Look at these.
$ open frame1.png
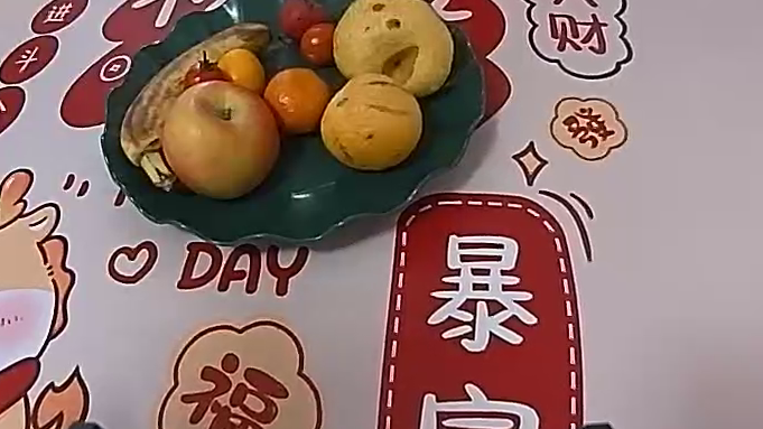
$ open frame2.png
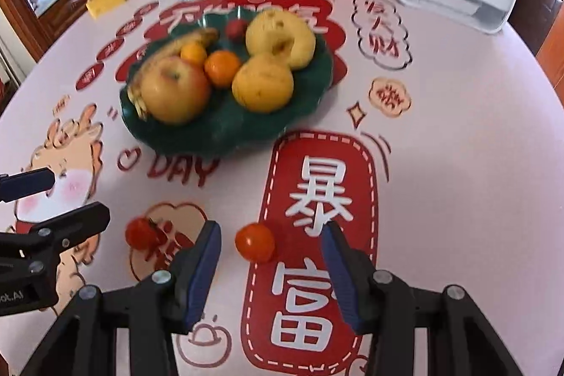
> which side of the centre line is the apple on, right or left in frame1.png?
left
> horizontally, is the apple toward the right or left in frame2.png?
left
